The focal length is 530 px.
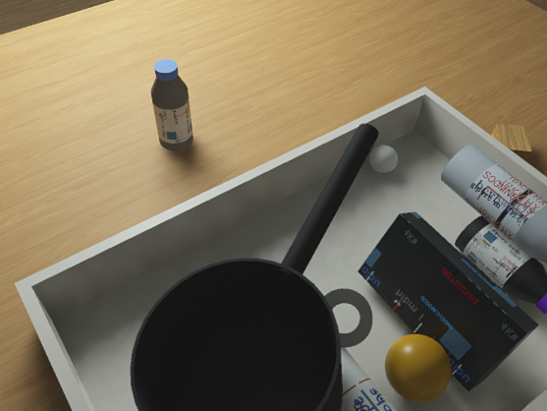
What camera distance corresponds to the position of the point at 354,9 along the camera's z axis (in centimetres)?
105.3

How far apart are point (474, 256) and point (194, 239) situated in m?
0.346

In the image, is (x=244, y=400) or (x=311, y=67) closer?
(x=244, y=400)

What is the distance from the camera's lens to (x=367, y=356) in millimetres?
590

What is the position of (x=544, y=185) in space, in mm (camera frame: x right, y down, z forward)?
(344, -26, 666)

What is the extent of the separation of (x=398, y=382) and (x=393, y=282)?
117 millimetres

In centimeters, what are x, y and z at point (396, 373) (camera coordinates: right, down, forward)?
(12.2, 16.6, 52.9)

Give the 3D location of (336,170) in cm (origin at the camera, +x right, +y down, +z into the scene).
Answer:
(6.0, -3.3, 50.8)

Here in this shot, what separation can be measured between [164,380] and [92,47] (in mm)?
662

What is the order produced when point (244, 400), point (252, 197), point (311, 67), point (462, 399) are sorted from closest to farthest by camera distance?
1. point (244, 400)
2. point (462, 399)
3. point (252, 197)
4. point (311, 67)

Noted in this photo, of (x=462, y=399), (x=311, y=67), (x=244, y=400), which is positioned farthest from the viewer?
(x=311, y=67)

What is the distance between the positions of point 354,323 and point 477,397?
150mm

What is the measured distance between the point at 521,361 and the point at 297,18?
729mm

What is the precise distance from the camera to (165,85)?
704 millimetres

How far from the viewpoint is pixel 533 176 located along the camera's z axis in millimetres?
674

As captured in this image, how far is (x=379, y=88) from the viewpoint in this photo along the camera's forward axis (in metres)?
0.896

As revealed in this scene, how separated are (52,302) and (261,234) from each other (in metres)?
0.257

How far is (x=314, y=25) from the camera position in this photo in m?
1.011

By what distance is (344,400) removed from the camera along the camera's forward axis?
1.601 feet

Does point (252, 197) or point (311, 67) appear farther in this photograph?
point (311, 67)

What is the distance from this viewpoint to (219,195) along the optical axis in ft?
2.092

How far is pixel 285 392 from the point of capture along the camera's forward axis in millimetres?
492
